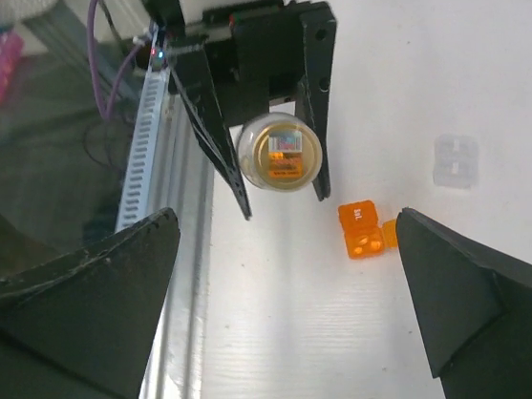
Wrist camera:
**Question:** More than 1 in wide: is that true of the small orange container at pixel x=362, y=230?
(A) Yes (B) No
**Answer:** A

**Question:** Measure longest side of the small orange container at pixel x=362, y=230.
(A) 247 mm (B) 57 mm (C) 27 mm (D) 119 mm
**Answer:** B

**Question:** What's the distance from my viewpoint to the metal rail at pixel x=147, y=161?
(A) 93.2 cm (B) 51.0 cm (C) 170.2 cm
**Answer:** B

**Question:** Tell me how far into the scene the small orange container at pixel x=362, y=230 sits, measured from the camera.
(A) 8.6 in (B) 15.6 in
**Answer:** B

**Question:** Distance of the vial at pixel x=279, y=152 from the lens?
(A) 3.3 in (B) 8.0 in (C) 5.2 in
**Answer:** B

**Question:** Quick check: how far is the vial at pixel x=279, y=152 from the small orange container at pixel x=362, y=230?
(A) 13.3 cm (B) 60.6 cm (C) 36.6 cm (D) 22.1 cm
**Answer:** D

